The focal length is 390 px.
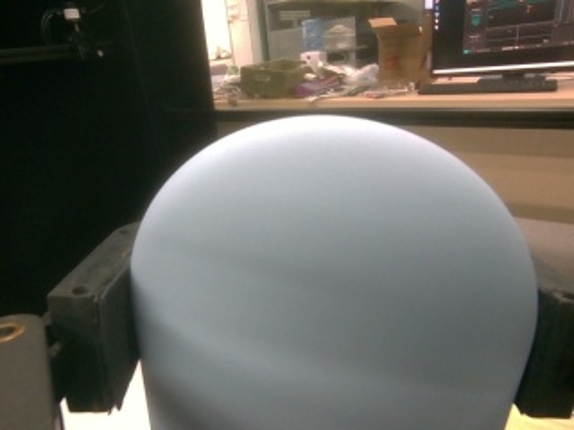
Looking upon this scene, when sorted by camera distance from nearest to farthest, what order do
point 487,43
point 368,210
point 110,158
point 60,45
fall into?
point 368,210, point 60,45, point 110,158, point 487,43

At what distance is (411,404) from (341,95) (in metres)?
1.732

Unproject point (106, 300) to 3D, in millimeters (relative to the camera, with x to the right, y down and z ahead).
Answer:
(-33, 15, 69)

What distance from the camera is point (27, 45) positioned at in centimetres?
109.9

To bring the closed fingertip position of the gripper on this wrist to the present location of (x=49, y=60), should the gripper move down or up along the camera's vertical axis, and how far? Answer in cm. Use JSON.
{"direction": "up", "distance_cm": 46.7}

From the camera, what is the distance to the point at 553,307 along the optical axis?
7.1cm

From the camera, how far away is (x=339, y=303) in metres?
0.065

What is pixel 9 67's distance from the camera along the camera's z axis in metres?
1.051

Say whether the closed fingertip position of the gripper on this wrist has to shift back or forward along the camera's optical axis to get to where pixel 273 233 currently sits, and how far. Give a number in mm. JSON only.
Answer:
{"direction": "back", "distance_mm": 46}

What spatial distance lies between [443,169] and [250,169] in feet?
0.113

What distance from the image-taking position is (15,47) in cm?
107.4

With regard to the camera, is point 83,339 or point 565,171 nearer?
point 83,339

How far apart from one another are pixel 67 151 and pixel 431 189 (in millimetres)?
1370

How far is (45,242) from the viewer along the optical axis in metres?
1.185

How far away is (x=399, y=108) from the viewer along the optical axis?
1.060 meters

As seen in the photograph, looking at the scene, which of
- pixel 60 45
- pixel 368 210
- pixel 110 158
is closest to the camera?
pixel 368 210

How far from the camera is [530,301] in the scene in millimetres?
72

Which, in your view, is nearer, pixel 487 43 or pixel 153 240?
pixel 153 240

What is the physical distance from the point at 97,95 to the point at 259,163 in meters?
1.398

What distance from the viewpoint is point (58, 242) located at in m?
1.218

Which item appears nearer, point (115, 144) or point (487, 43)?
point (115, 144)

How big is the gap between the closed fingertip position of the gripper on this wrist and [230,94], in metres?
1.929

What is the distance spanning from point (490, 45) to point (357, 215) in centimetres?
188.0

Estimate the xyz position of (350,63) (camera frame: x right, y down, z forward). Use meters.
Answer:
(0.315, -0.754, 1.955)

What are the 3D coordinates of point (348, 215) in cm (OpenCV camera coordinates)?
(1.0, 0.0, 6.6)

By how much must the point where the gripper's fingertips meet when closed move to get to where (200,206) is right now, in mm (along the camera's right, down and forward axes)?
(-18, -8, -41)

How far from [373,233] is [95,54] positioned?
1379 millimetres
